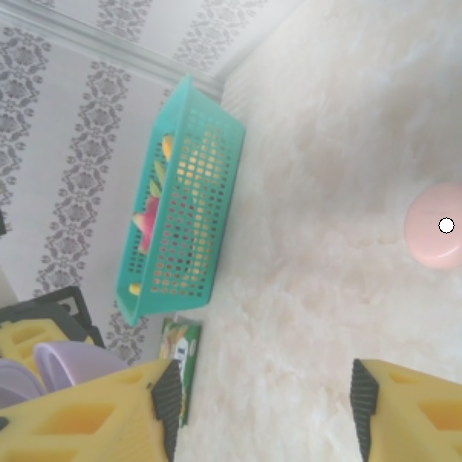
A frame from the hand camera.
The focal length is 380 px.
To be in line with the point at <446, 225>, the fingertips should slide 10 cm to the right.
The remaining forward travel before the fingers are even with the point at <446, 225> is 12 cm.
